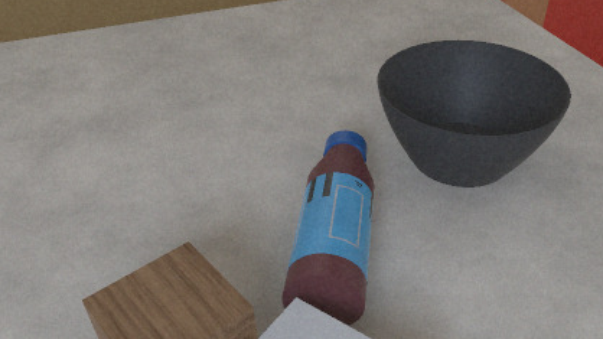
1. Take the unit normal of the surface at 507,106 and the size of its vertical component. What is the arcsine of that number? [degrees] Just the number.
28
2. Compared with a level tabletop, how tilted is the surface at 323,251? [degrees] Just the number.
3
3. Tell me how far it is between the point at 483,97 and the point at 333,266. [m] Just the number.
0.228
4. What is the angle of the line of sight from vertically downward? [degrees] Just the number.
52
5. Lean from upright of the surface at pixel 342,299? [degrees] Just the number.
0
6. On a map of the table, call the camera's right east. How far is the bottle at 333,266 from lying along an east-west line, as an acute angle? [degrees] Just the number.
82
